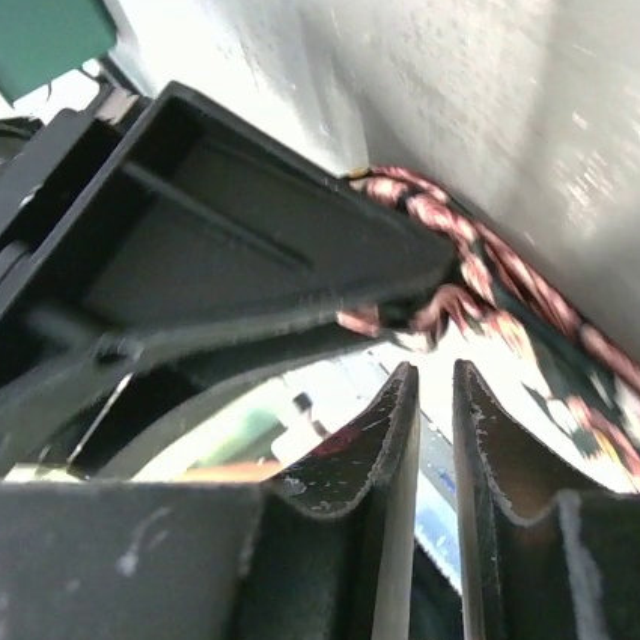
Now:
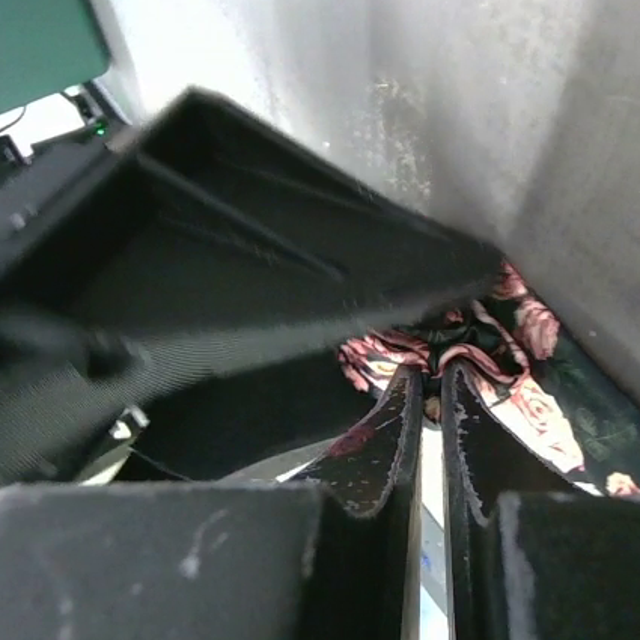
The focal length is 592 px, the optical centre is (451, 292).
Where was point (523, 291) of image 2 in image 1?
moved
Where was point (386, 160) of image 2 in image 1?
[340, 93]
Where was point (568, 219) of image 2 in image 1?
[484, 123]
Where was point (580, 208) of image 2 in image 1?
[491, 110]
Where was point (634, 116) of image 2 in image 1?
[511, 7]
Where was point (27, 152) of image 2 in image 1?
hidden
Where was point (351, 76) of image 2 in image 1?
[296, 12]
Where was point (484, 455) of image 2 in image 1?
on the gripper
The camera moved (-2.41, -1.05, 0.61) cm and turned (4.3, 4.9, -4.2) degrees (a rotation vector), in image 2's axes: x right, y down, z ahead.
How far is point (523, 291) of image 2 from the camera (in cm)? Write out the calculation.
Same point in image 1: it moved, so can't triangulate
Depth ≈ 13.7 cm
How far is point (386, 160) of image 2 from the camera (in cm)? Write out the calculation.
Same point in image 1: (340, 93)
Lens distortion: small
Without the rotation = (340, 93) rotated by (-4.3, -4.9, 4.2) degrees = (303, 129)
Parallax in x = 303 − 386 = -83 px
Pixels from centre = 303 − 451 = -148 px
Depth = (focal length × move right − pixels from centre × move ahead) ÷ parallax = (592 × (-2.41) − (-148) × 0.61) ÷ (-83) = (-1426.72 − (-90.28)) ÷ (-83) = -1336.44 ÷ (-83) = 16.1 cm
